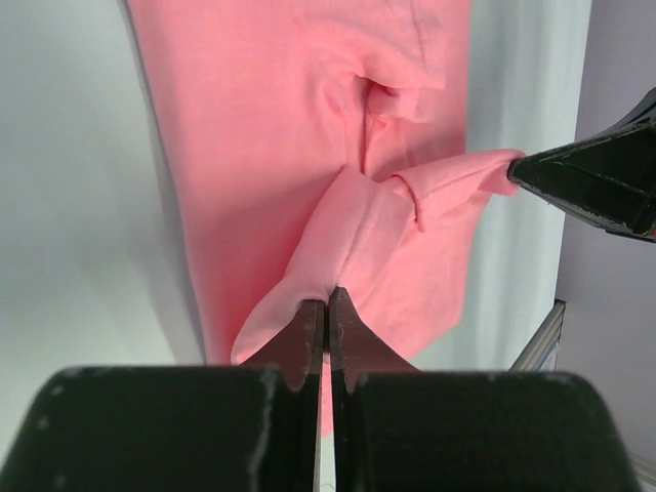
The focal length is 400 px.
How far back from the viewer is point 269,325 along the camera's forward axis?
14.5cm

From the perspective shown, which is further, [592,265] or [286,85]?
[592,265]

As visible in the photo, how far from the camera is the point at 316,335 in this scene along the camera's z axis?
3.88 inches

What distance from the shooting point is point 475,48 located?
29.8cm

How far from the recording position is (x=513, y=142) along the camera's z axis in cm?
38.7

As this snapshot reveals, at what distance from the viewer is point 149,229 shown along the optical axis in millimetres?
153

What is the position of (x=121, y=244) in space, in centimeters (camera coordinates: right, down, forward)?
(-7.7, 0.1, 14.7)

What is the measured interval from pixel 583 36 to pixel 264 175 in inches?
19.41

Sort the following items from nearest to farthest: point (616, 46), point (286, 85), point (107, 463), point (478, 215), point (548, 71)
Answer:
point (107, 463) → point (286, 85) → point (478, 215) → point (548, 71) → point (616, 46)

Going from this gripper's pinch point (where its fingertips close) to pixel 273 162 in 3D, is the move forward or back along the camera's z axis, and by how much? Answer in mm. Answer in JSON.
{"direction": "forward", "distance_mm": 24}

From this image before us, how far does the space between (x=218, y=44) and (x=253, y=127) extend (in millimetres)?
32

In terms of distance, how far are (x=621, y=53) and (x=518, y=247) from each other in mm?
282

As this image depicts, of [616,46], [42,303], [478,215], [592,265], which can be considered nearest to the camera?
[42,303]

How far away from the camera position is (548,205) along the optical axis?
1.697 ft

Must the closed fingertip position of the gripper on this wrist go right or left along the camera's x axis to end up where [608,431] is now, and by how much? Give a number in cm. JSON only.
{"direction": "right", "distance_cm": 2.4}

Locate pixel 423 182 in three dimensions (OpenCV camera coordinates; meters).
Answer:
(0.054, -0.035, 0.231)

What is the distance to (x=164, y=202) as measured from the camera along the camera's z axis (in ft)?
0.509

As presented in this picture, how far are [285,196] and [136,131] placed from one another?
0.066 meters

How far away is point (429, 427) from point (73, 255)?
144mm

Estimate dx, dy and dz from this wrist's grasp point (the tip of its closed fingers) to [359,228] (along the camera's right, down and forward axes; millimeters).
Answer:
(15, -25, 28)

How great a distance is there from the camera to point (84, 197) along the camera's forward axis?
0.446ft

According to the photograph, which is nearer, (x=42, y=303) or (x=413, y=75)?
(x=42, y=303)

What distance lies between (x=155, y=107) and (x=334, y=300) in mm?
94

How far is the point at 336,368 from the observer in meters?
0.078

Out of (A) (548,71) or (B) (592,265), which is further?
(B) (592,265)

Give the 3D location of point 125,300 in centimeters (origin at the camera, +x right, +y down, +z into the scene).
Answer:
(-7.9, 2.2, 15.3)

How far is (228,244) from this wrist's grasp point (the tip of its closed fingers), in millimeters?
49
